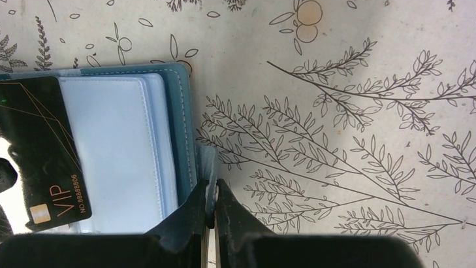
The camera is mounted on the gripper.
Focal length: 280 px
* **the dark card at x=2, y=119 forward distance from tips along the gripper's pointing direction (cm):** 2
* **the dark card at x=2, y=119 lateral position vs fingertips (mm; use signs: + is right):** -106
